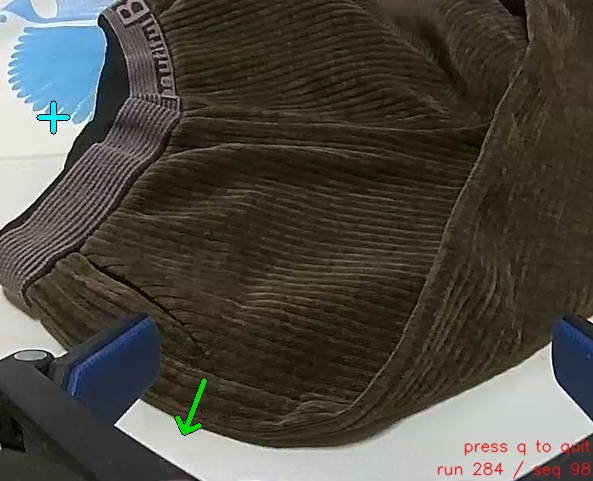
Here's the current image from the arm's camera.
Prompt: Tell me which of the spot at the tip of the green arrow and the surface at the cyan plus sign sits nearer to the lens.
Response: spot at the tip of the green arrow

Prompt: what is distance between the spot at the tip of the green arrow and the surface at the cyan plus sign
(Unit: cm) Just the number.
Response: 29.4

